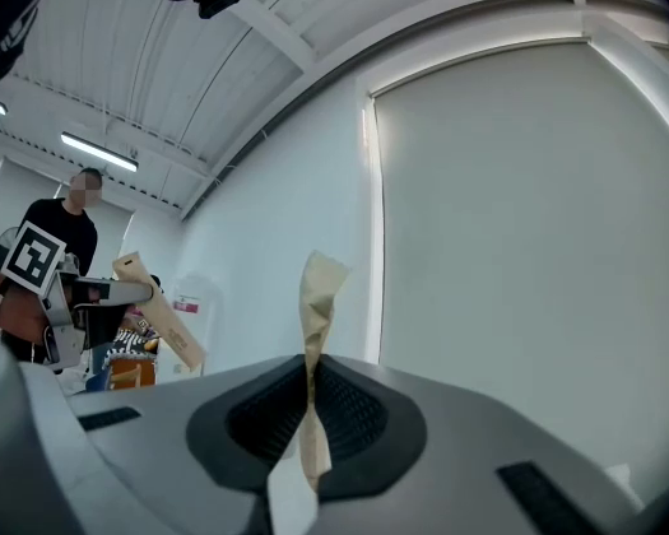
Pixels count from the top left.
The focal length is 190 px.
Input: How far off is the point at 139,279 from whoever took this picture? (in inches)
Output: 7.3
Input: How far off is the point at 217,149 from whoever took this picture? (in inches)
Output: 73.4
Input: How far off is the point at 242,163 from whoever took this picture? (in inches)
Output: 70.2
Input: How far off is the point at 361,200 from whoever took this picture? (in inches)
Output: 27.1
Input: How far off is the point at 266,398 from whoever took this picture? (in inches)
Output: 2.7
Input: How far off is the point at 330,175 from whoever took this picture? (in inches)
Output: 32.0
